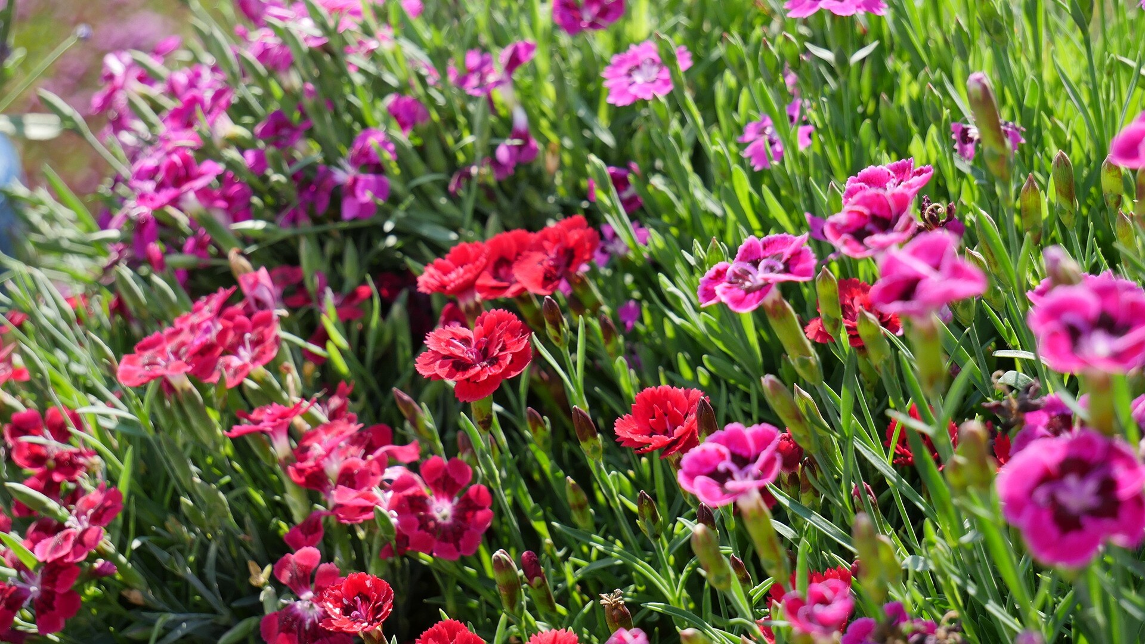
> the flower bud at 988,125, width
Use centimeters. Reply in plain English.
Probably around 0.7 centimeters.
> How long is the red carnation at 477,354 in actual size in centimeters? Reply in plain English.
That's around 3.9 centimeters.
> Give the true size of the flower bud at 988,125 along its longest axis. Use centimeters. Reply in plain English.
Best guess, 3.2 centimeters.
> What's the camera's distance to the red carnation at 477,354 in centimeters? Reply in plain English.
39.3 centimeters or so.
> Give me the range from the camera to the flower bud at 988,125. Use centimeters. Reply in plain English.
Approximately 33.5 centimeters.
